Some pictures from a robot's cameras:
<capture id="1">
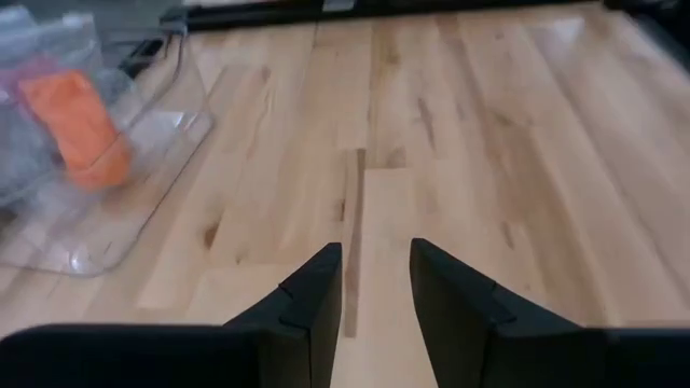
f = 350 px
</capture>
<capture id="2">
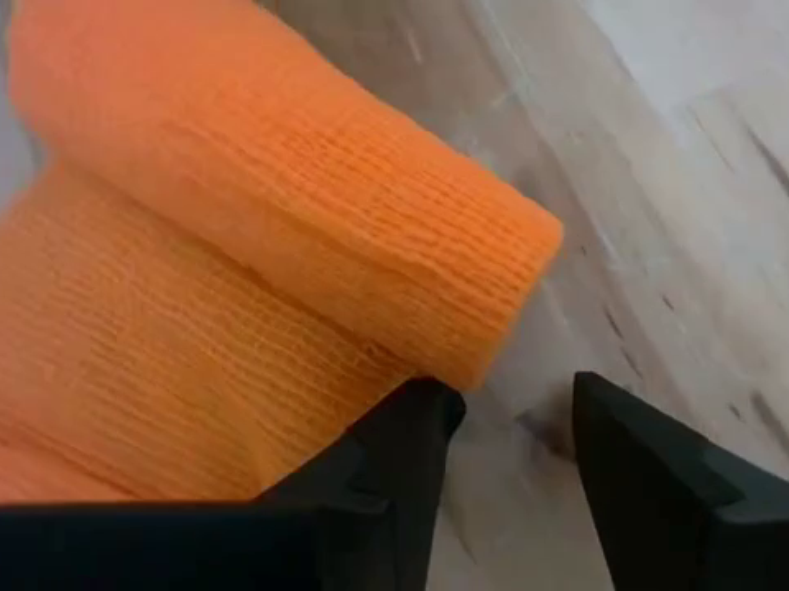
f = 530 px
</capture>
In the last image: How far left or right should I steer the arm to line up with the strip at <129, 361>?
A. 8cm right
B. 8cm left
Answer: B
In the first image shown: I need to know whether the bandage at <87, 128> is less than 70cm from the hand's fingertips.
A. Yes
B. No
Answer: A
